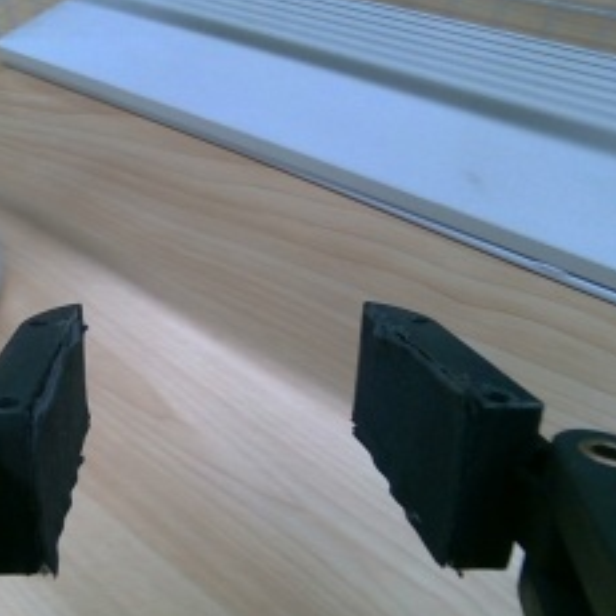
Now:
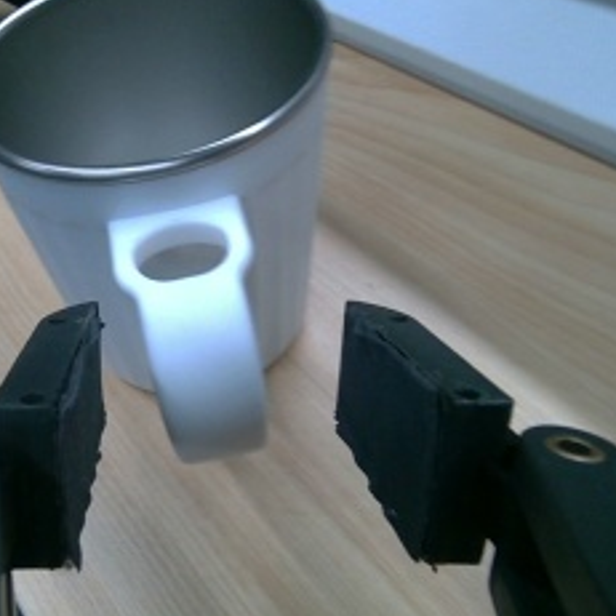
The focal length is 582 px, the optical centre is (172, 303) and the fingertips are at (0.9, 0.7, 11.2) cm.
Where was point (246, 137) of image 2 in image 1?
out of view
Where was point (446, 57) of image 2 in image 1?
[117, 86]
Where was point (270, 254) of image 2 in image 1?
out of view
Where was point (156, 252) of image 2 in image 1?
out of view
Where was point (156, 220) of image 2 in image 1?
out of view
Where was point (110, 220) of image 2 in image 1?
out of view
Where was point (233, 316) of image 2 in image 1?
out of view
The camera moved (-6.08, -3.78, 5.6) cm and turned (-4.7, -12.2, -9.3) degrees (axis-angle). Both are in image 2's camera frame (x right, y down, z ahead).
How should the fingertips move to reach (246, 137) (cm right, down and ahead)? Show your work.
Same point in image 1: out of view, so can't triangulate
Estimated depth ~ 10.9 cm
Right of the camera = (x - centre x) * depth / focal length = (246 - 172) * 10.9 / 582 = 1.4 cm
Down from the camera = (y - centre y) * depth / focal length = (137 - 303) * 10.9 / 582 = -3.1 cm
Offset = (right, down, depth) - fingertips = (1.4, -3.1, 10.9) - (0.9, 0.7, 11.2) = (0.5, -3.8, -0.3) cm
Between the fingers? no
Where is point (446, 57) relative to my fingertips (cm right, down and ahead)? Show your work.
Same point in image 1: (117, 86)
Lens distortion: small
Without the rotation = (117, 86) rotated by (4.7, 12.2, 9.3) degrees = (283, 31)
Disparity in x = 283 - 446 = -163 px
Pixels from centre = 283 - 172 = 111 px
Depth = (focal length * move right - pixels from centre * move ahead) / disparity = (582 * (-6.08) - 111 * 5.6) / (-163) = (-3538.56 - 621.6) / (-163) = -4160.16 / (-163) = 25.5 cm
Right of the camera ~ 12.1 cm
Down from the camera ~ -10.9 cm
Offset = (right, down, depth) - fingertips = (12.1, -10.9, 25.5) - (0.9, 0.7, 11.2) = (11.2, -11.6, 14.3) cm
Between the fingers? no
